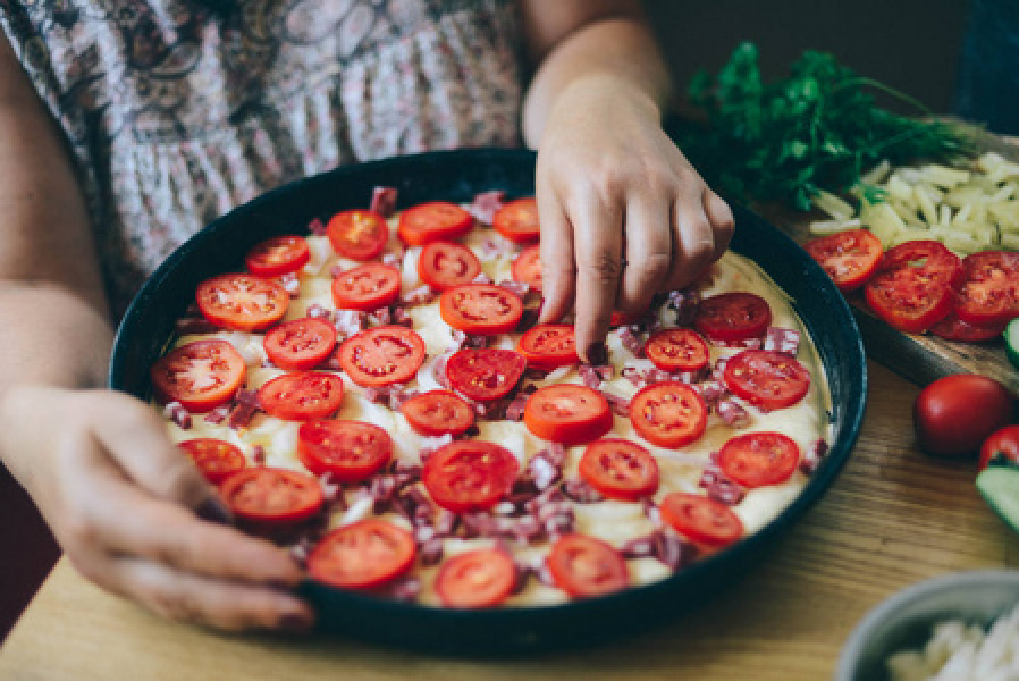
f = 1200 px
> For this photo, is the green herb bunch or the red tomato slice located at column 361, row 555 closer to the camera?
The red tomato slice
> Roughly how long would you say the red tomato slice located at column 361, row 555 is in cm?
4.1cm
